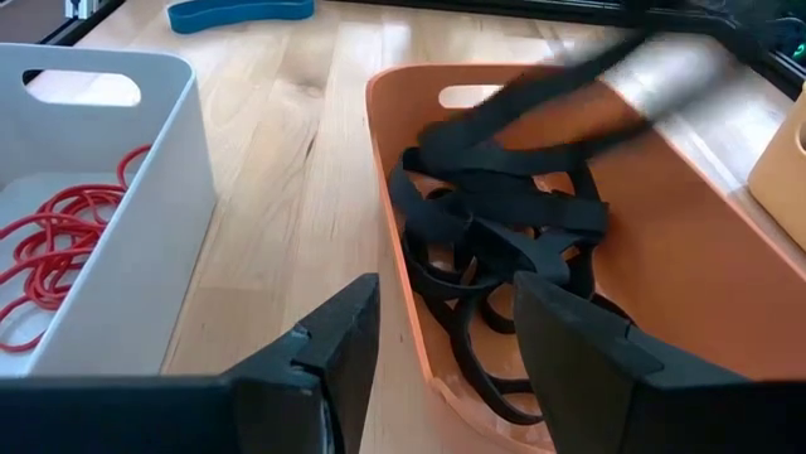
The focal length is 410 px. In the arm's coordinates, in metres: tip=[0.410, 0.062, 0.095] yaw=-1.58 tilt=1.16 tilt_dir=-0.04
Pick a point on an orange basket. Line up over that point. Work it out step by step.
Orange basket: at (695, 273)
Where the gripper would land: (407, 428)
Offset right in the image: about 0.132 m
Offset up in the image: about 0.056 m
Image right, in the arm's axes = (cos(yaw), sin(yaw)) = (cos(-1.58), sin(-1.58)) = (-0.009, -1.000)
Image up, in the arm's axes = (-sin(yaw), cos(yaw)) = (1.000, -0.009)
Move = offset right * image right + offset up * image up = 0.132 * (-0.009, -1.000) + 0.056 * (1.000, -0.009) = (0.055, -0.133) m
Target = tip + move = (0.410, 0.062) + (0.055, -0.133) = (0.465, -0.071) m
Length of the move = sqrt(0.055^2 + (-0.133)^2) = 0.144 m
Lined up before moving (within 0.02 m)? 0.144 >= 0.02, so no
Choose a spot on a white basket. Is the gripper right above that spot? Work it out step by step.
White basket: at (66, 140)
Where the gripper would land: (407, 428)
Offset right in the image: about -0.204 m
Offset up in the image: about 0.140 m
Image right, in the arm's axes = (cos(yaw), sin(yaw)) = (cos(-1.58), sin(-1.58)) = (-0.009, -1.000)
Image up, in the arm's axes = (-sin(yaw), cos(yaw)) = (1.000, -0.009)
Move = offset right * image right + offset up * image up = -0.204 * (-0.009, -1.000) + 0.140 * (1.000, -0.009) = (0.142, 0.203) m
Target = tip + move = (0.410, 0.062) + (0.142, 0.203) = (0.552, 0.265) m
Length of the move = sqrt(0.142^2 + 0.203^2) = 0.248 m
Lined up (within 0.02 m)? 0.248 >= 0.02, so no
